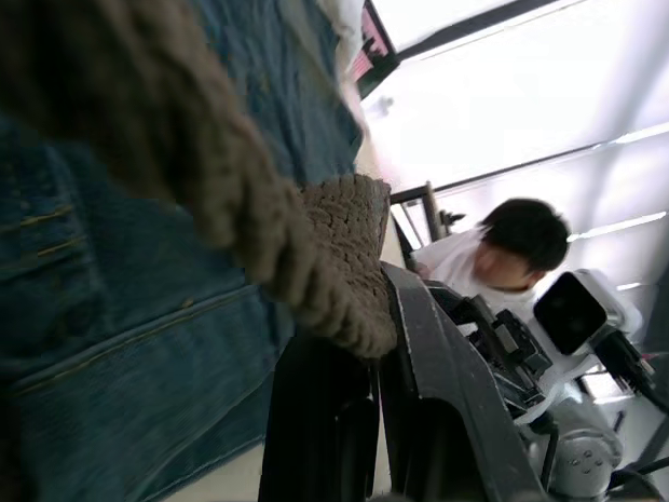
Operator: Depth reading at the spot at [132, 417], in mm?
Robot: 134
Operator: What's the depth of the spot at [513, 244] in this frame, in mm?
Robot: 952
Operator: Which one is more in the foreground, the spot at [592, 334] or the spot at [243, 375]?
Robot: spot at [243, 375]
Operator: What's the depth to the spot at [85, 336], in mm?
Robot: 126
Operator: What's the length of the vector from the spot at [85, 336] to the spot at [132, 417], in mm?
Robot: 30
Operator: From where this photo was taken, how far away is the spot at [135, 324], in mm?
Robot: 143
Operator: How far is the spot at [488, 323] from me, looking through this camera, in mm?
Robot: 273
